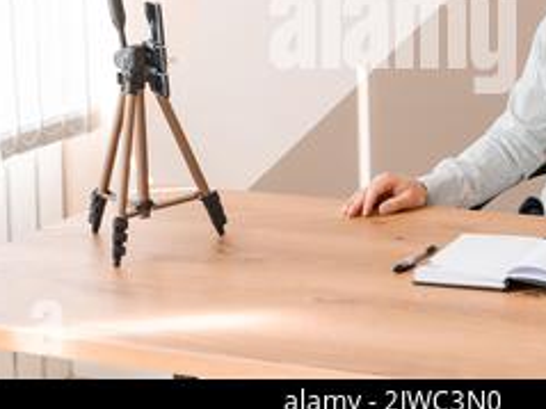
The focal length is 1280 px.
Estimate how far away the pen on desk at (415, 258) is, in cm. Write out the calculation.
Edge pixels: (393, 272), (438, 248)
Real size ≈ 8.1 cm
Size in pixels = √((438 - 393)² + (272 - 248)²) = 51 px
Depth = focal length · real size / size in pixels = 1280 · 8.1 / 51 = 203.3 cm
